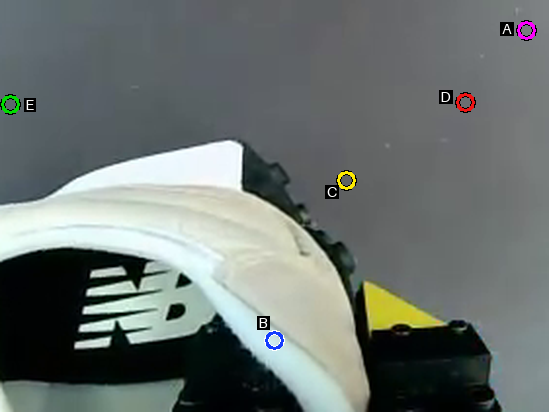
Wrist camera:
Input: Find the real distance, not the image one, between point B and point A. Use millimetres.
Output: 248
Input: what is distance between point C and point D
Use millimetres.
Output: 85
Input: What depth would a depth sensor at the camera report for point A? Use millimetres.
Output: 211
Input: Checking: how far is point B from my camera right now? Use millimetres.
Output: 79
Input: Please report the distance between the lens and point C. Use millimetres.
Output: 219
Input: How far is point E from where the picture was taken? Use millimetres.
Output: 202
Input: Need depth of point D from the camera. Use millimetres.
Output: 216
